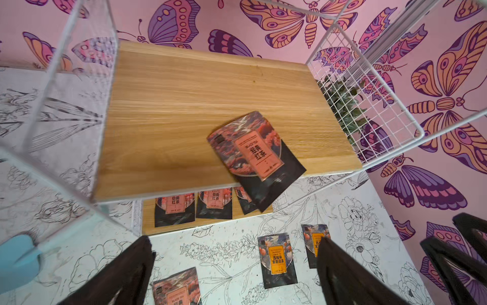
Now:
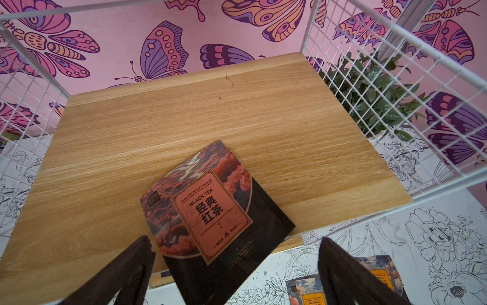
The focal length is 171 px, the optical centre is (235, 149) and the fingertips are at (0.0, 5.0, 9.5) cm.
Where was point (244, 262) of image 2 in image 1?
[280, 184]
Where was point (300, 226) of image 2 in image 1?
[309, 170]
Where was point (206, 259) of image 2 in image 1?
[261, 178]
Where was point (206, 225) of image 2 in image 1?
[258, 160]
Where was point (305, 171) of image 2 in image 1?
[310, 142]
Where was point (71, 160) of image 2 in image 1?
[140, 98]
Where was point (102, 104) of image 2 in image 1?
[156, 57]
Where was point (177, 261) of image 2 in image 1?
[243, 177]
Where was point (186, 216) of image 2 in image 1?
[244, 153]
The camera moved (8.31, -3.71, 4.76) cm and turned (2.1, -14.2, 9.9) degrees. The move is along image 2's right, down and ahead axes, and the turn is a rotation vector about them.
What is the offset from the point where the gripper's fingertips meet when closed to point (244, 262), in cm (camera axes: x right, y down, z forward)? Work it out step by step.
Match in image 1: (280, 184)
Lens distortion: small
With the camera's turn undone = (280, 184) rotated by (-2.1, 14.2, -9.9) degrees = (337, 182)
Shift in x = 337 - 244 = 93 px
Pixels from centre = 337 - 235 = 102 px
Depth = (focal length * move right - pixels from centre * move ahead) / shift = (171 * 8.31 - 102 * 4.76) / 93 = (1421.01 - 485.52) / 93 = 935.49 / 93 = 10.1 cm
Right of the camera ~ 0.5 cm
Down from the camera ~ 6.3 cm
Offset = (right, down, depth) - fingertips = (0.5, 6.3, 10.1) - (0.0, 5.0, 9.5) = (0.5, 1.3, 0.6) cm
Between the fingers? maybe
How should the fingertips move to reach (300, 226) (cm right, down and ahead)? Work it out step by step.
Match in image 1: (309, 170)
Lens distortion: small
With the camera's turn undone = (309, 170) rotated by (-2.1, 14.2, -9.9) degrees = (371, 161)
Shift in x = 371 - 300 = 71 px
Pixels from centre = 371 - 235 = 136 px
Depth = (focal length * move right - pixels from centre * move ahead) / shift = (171 * 8.31 - 136 * 4.76) / 71 = (1421.01 - 647.36) / 71 = 773.65 / 71 = 10.9 cm
Right of the camera ~ 4.2 cm
Down from the camera ~ 4.6 cm
Offset = (right, down, depth) - fingertips = (4.2, 4.6, 10.9) - (0.0, 5.0, 9.5) = (4.2, -0.4, 1.4) cm
Between the fingers? maybe
